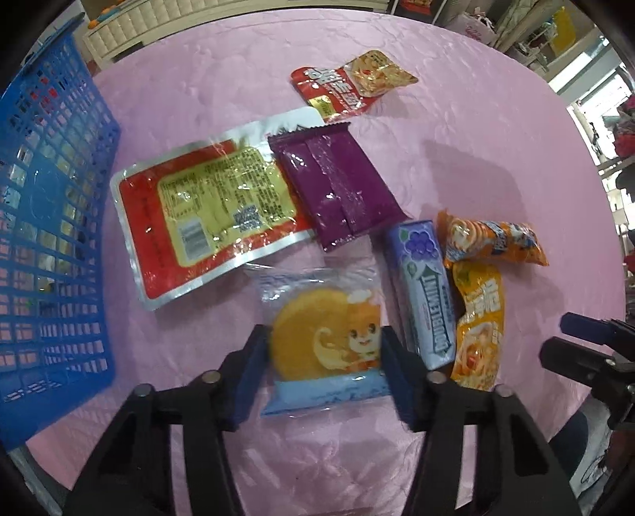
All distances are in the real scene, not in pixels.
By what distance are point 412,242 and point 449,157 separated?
3.08 inches

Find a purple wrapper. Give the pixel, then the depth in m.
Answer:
(337, 186), 0.110 m

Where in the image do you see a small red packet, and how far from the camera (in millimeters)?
[345,85], 131 millimeters

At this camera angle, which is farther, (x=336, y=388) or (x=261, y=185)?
(x=261, y=185)

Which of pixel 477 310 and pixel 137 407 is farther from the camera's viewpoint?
pixel 477 310

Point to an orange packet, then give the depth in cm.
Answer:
(491,242), 10.7 cm

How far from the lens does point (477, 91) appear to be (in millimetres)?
153

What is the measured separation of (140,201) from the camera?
0.322ft

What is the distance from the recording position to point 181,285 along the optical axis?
0.098m

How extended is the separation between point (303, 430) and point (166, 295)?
0.303 ft

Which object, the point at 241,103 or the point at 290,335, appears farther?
the point at 241,103

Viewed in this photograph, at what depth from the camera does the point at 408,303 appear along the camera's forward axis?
101 mm

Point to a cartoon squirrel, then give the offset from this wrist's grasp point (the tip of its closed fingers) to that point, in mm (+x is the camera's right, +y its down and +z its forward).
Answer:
(313, 330), offset (-3, -10, -38)

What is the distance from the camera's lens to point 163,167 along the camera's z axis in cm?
10.4

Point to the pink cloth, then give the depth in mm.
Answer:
(456, 118), 140 mm

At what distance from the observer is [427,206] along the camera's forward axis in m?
0.124

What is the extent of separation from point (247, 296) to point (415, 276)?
7.6 centimetres

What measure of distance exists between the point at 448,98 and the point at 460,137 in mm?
46

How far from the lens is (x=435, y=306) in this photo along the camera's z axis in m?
0.100

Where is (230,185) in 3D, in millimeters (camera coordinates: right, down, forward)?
(-45, -40, 109)

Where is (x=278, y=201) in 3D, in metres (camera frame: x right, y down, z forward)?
(-0.021, -0.031, 0.112)

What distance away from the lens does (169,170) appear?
0.342ft

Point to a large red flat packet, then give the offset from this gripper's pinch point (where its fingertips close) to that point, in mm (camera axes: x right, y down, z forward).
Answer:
(206, 214), offset (-55, -60, -25)
